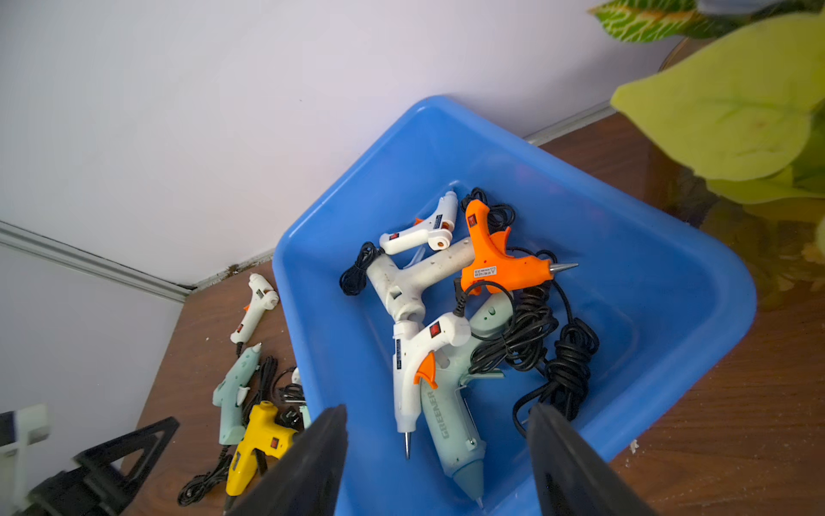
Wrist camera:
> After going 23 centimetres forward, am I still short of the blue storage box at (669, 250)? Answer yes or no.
no
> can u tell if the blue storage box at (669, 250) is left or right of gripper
right
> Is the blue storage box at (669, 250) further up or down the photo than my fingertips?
up
